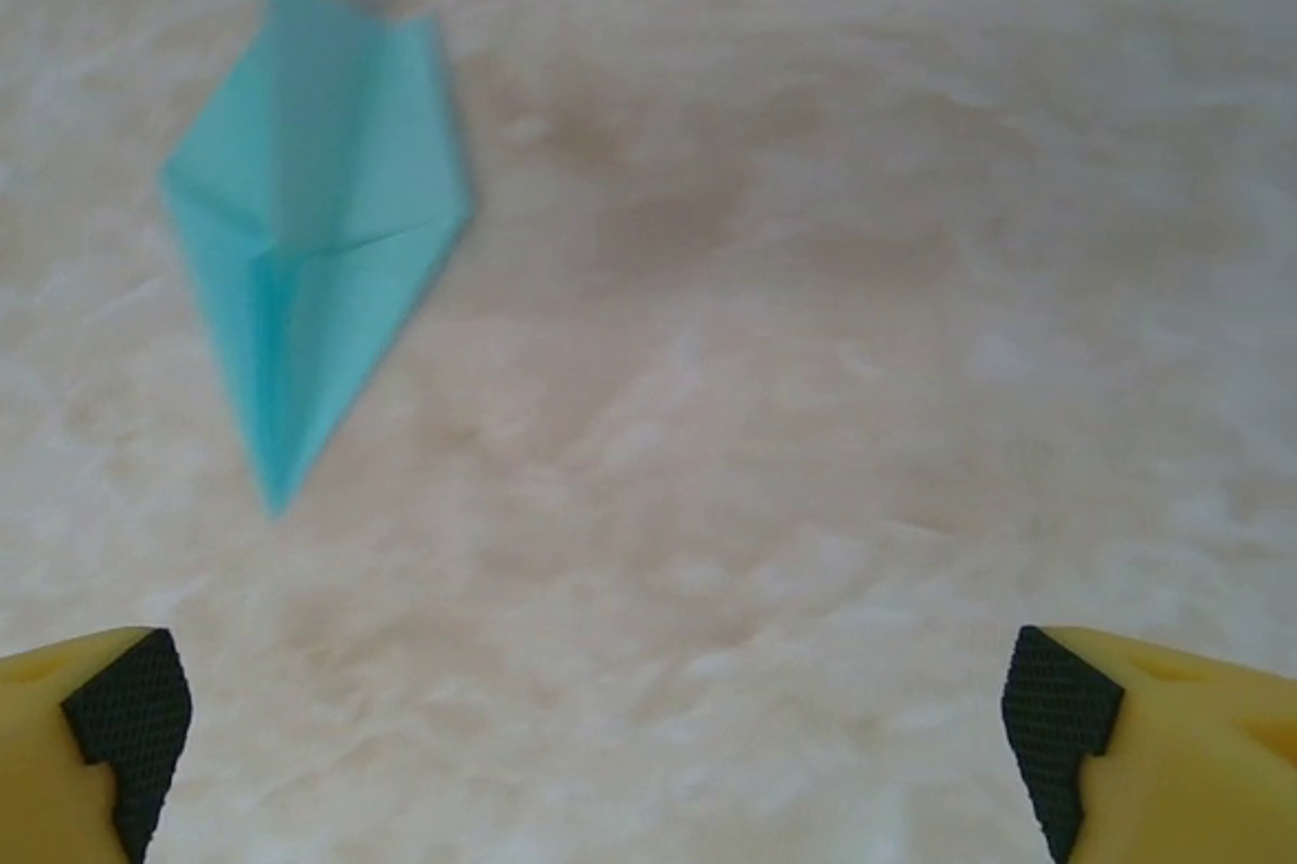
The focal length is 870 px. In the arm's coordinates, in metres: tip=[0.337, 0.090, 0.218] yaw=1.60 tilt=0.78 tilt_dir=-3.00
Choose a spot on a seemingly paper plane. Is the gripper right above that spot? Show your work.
Seemingly paper plane: at (317, 192)
Spot straight below the gripper: (666, 647)
Error right in the picture ≈ -0.128 m
Error up in the picture ≈ 0.168 m
Picture right, in the arm's axes = (cos(yaw), sin(yaw)) = (cos(1.60), sin(1.60)) = (-0.029, 1.000)
Picture up, in the arm's axes = (-sin(yaw), cos(yaw)) = (-1.000, -0.029)
Move = error right × picture right + error up × picture up = -0.128 × (-0.029, 1.000) + 0.168 × (-1.000, -0.029) = (-0.164, -0.133) m
New position = tip + move = (0.337, 0.090) + (-0.164, -0.133) = (0.173, -0.043) m
Distance to move = √((-0.164)² + (-0.133)²) = 0.211 m
Lined up (within 0.02 m)? 0.211 ≥ 0.02, so no
